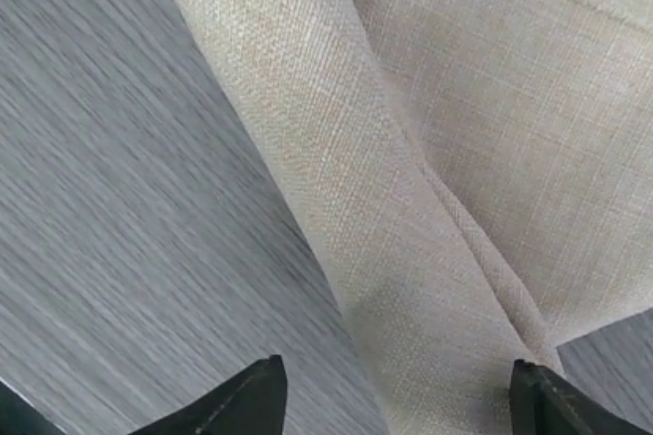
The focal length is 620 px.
the cloth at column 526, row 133 side relative to gripper (left/right) = right
depth of the cloth (centimetres) = 16
